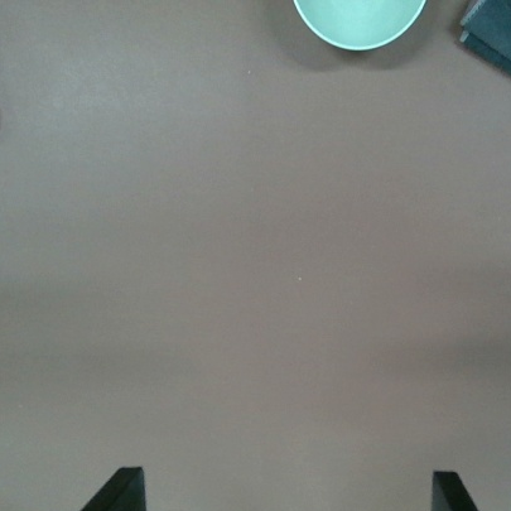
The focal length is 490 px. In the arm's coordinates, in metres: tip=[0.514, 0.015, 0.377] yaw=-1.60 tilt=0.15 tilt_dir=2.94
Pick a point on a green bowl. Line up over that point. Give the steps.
Green bowl: at (348, 24)
Spot straight below the gripper: (320, 268)
Offset right in the picture ≈ 0.029 m
Offset up in the picture ≈ 0.234 m
Picture right, in the arm's axes = (cos(yaw), sin(yaw)) = (cos(-1.60), sin(-1.60)) = (-0.029, -1.000)
Picture up, in the arm's axes = (-sin(yaw), cos(yaw)) = (1.000, -0.029)
Move = offset right * picture right + offset up * picture up = 0.029 * (-0.029, -1.000) + 0.234 * (1.000, -0.029) = (0.233, -0.036) m
Goal = tip + move = (0.514, 0.015) + (0.233, -0.036) = (0.747, -0.021) m
Length of the move = sqrt(0.233^2 + (-0.036)^2) = 0.236 m
Already lined up (within 0.02 m)? 0.236 >= 0.02, so no
